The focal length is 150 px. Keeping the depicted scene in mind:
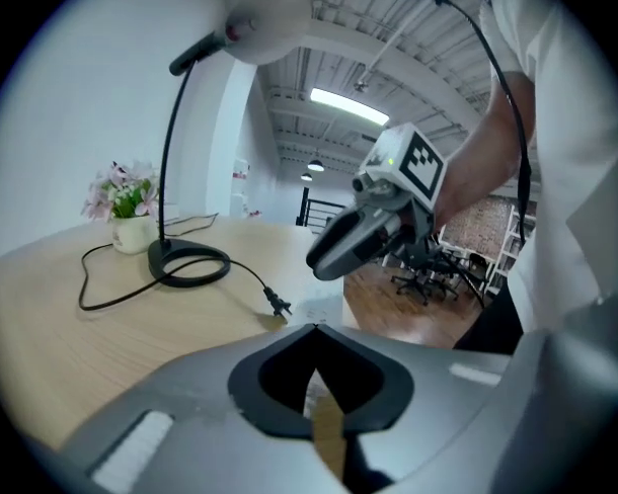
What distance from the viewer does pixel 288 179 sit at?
4425mm

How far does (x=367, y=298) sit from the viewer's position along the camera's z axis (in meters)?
1.733

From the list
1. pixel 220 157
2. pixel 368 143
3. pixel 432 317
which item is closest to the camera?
pixel 220 157

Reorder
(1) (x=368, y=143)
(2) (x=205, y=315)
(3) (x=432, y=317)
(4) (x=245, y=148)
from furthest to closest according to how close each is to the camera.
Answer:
(1) (x=368, y=143), (4) (x=245, y=148), (3) (x=432, y=317), (2) (x=205, y=315)

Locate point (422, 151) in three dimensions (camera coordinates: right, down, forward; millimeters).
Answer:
(116, -97, 119)

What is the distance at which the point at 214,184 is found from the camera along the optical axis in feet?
3.437

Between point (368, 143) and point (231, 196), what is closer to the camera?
point (231, 196)

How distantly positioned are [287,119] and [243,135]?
1922 millimetres

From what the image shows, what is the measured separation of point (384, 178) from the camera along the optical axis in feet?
0.486

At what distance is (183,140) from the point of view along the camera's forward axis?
796 mm

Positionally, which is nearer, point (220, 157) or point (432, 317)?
point (220, 157)

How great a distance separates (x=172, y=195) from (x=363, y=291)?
2.181m

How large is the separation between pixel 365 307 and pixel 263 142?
354.2 centimetres

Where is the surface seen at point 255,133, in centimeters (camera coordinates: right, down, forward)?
(-94.4, -203.3, 227.1)

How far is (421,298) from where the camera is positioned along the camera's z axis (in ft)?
6.301

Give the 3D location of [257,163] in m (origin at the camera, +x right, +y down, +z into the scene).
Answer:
(-1.040, -1.704, 2.802)

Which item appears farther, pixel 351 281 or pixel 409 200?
pixel 351 281

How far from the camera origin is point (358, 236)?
151mm

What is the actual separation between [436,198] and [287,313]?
0.720ft

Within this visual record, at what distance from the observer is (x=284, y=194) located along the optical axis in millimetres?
4518

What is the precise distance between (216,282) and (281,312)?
0.403ft

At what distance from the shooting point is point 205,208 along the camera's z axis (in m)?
0.990

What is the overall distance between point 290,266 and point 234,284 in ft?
0.430
